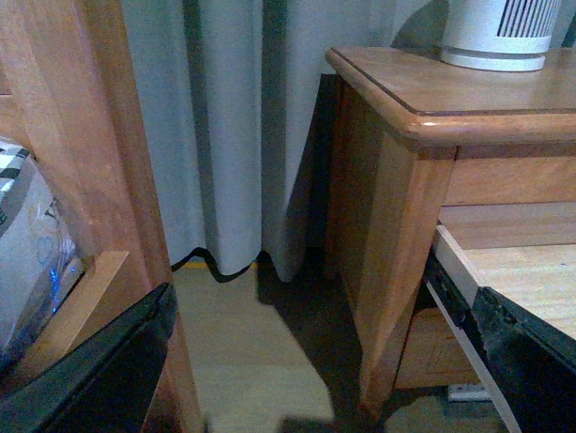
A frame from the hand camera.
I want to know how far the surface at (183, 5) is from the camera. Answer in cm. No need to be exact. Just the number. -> 62
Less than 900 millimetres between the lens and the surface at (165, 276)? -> yes
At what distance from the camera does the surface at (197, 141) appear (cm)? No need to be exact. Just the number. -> 76
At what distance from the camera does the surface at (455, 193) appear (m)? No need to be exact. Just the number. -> 0.35
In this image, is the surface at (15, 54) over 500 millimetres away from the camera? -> no
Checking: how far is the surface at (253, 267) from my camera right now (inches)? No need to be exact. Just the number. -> 35
